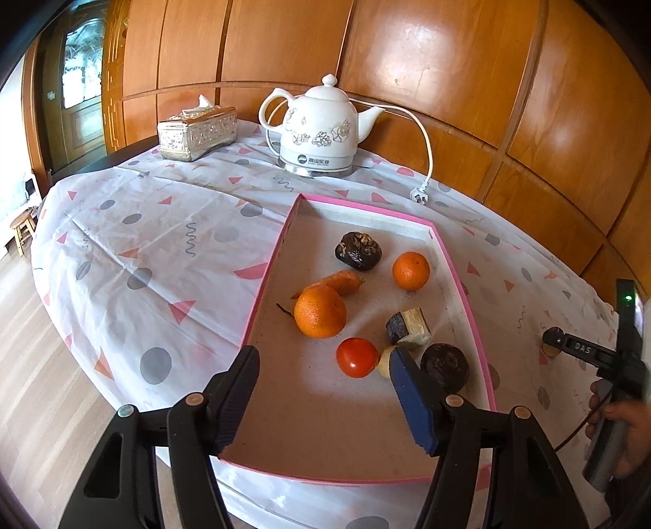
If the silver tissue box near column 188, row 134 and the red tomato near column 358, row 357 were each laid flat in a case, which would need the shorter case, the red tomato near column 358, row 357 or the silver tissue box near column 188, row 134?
the red tomato

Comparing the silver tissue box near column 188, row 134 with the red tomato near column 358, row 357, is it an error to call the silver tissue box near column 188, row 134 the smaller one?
yes

